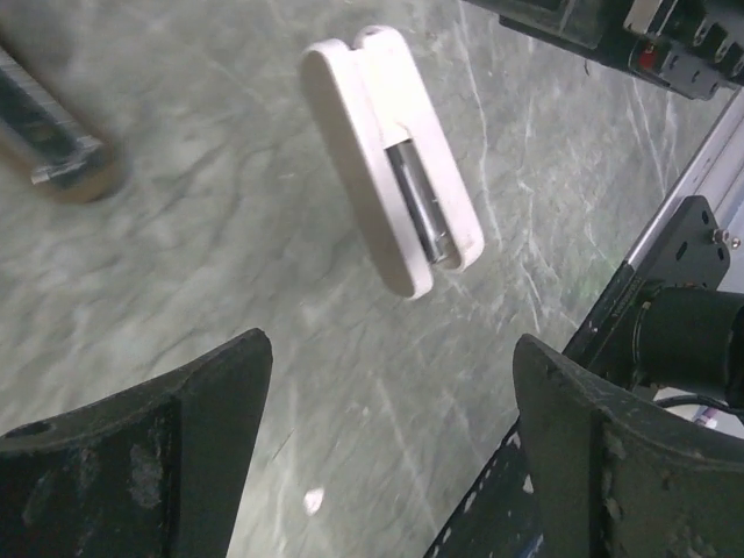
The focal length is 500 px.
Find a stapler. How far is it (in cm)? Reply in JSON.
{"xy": [372, 109], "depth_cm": 18.5}
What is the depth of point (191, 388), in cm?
9.7
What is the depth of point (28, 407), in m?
0.161
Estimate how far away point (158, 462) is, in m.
0.083
